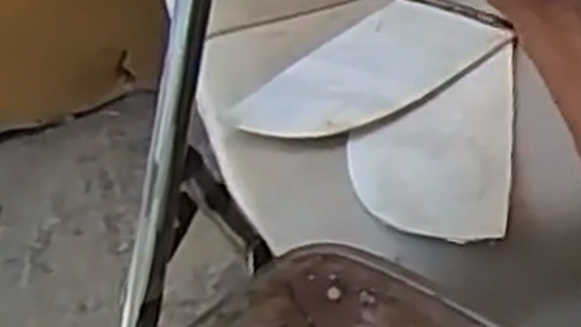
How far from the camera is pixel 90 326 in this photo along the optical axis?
1.321 m

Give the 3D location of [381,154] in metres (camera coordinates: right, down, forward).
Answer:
(0.083, -0.008, 0.959)

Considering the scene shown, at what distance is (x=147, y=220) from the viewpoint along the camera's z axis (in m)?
0.667

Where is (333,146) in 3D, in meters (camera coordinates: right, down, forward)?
(0.040, -0.016, 0.977)

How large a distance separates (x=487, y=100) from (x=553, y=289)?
0.602 feet

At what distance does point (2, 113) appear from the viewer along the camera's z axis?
5.138ft

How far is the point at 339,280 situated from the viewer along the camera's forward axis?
706 millimetres

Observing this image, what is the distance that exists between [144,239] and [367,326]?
14.8 cm

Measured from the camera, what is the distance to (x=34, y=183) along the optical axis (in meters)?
1.518

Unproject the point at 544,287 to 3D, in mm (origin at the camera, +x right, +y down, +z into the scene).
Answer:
(221, 109, 917)

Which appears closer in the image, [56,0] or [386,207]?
[386,207]

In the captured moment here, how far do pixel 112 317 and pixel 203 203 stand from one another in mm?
680

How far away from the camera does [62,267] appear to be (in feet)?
4.545

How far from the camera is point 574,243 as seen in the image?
92.7 cm

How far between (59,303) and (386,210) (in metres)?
0.573

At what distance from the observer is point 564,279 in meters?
0.921

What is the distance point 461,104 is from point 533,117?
0.068m

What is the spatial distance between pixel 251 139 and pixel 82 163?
1.887 ft

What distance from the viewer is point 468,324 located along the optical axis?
0.653 meters

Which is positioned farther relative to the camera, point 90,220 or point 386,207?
point 90,220
